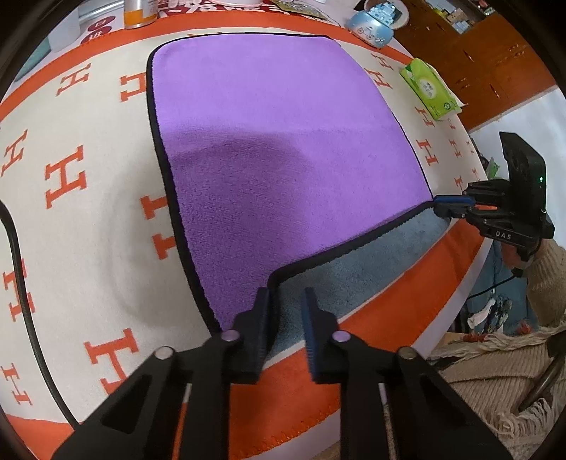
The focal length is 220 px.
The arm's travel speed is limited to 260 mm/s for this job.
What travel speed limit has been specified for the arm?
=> 260 mm/s
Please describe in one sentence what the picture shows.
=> A purple cloth with a dark border and a folded-over edge lies on a patterned table, with a black gripper in the foreground, another at the right, and several small items along the far edge.
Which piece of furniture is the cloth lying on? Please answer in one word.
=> Table
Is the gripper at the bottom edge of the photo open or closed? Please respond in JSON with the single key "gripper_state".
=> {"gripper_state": "open"}
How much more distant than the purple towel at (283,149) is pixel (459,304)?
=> About 7.3 cm further away.
